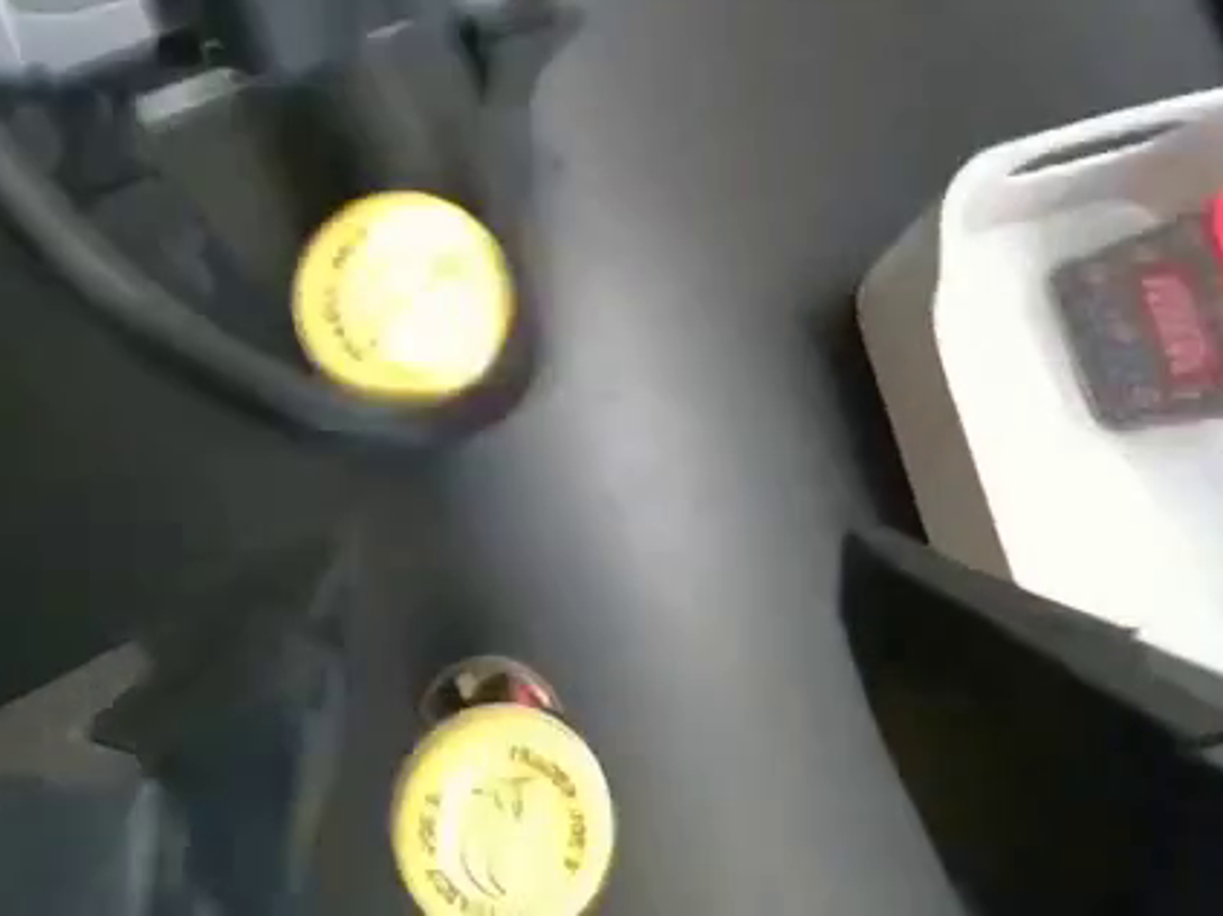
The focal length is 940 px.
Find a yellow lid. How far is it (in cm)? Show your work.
Pixel: (501, 813)
Opposite edges: (394, 810), (611, 810)
Size in pixels = 611 - 394 = 217 px
Actual size ≈ 5.0 cm
Distance from the camera = focal length · actual size / size in pixels = 940 · 5.0 / 217 = 21.7 cm
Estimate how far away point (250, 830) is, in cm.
7.4
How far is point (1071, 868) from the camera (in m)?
0.069
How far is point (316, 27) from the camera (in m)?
0.185
